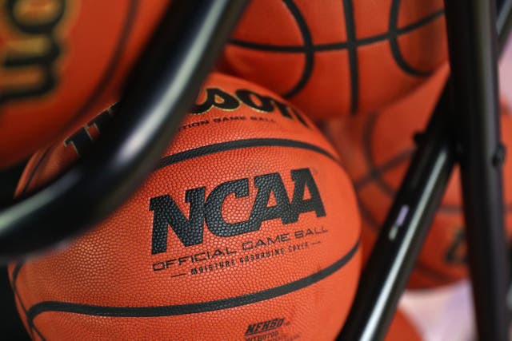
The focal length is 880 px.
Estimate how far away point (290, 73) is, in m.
0.728
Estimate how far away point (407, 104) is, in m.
0.932
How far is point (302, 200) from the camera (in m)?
0.637
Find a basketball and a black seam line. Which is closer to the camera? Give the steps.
Basketball: pixel (387, 168), depth ≈ 92.3 cm
Black seam line: pixel (198, 305), depth ≈ 60.6 cm
Comparison: 60.6 < 92.3
Closer: black seam line
